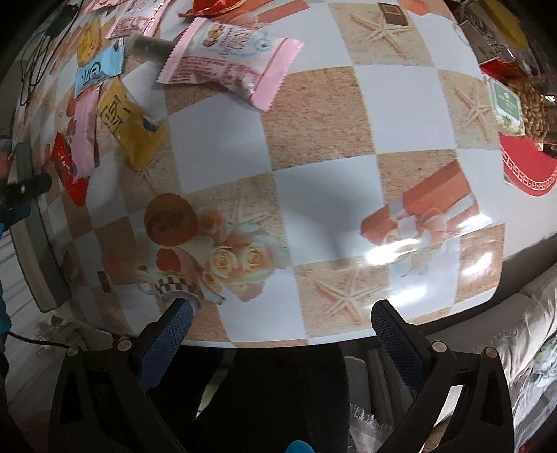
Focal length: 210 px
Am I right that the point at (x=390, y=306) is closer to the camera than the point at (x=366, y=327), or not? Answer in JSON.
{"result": true}

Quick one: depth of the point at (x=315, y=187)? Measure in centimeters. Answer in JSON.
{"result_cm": 13.3}

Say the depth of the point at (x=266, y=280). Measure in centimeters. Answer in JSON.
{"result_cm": 15.7}

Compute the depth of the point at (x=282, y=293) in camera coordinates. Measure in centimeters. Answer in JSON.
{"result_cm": 15.9}

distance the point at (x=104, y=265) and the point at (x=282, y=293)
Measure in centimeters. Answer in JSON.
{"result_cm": 19.8}

